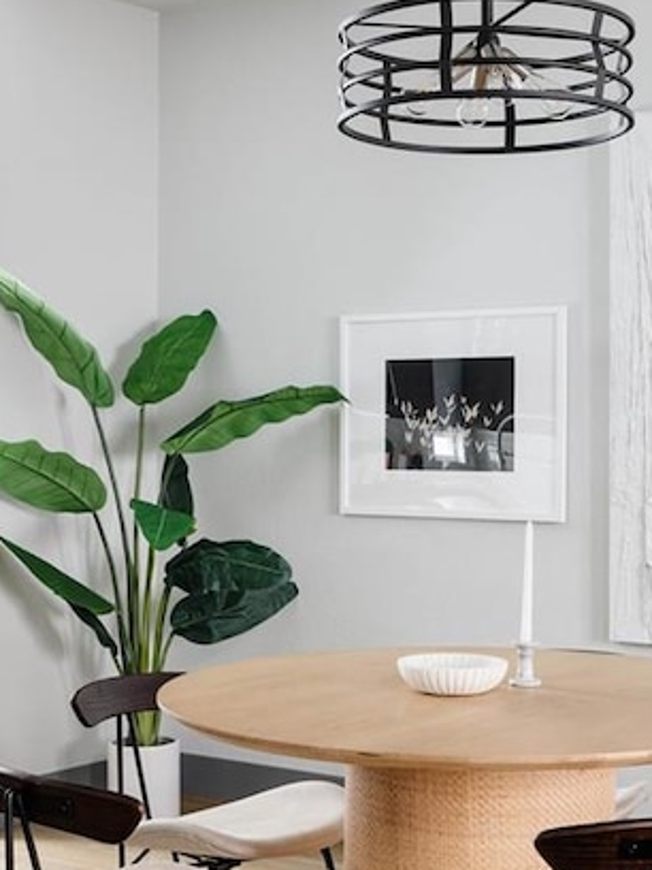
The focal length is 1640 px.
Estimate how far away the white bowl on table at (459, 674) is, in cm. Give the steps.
Edges: (397, 673), (509, 673)
Real size ≈ 21.1 cm
Size in the image = 509 − 397 = 112 px
Depth = focal length × real size / size in the image = 1640 × 21.1 / 112 = 309.0 cm
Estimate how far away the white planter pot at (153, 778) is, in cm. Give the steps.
Edges: (162, 739), (162, 819)
Real size ≈ 26.6 cm
Size in the image = 819 − 739 = 80 px
Depth = focal length × real size / size in the image = 1640 × 26.6 / 80 = 545.3 cm
